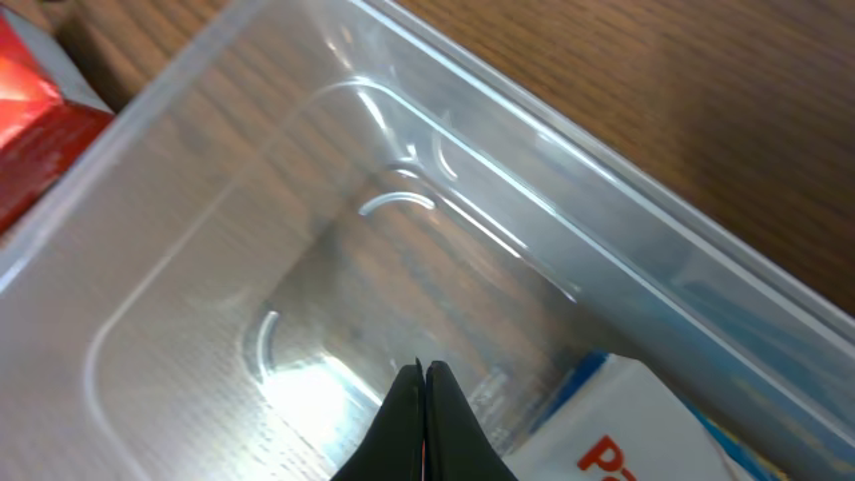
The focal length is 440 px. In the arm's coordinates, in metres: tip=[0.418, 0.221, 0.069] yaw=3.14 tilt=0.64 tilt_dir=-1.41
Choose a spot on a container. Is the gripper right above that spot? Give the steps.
Container: at (337, 213)
Spot straight below the gripper: (448, 366)
Offset right in the picture ≈ -0.047 m
Offset up in the picture ≈ 0.064 m
Picture right, in the arm's axes = (cos(yaw), sin(yaw)) = (cos(3.14), sin(3.14)) = (-1.000, 0.002)
Picture up, in the arm's axes = (-sin(yaw), cos(yaw)) = (-0.002, -1.000)
Move = offset right * picture right + offset up * picture up = -0.047 * (-1.000, 0.002) + 0.064 * (-0.002, -1.000) = (0.047, -0.064) m
Target = tip + move = (0.418, 0.221) + (0.047, -0.064) = (0.465, 0.157) m
Length of the move = sqrt(0.047^2 + (-0.064)^2) = 0.079 m
Lined up (within 0.02 m)? 0.079 >= 0.02, so no
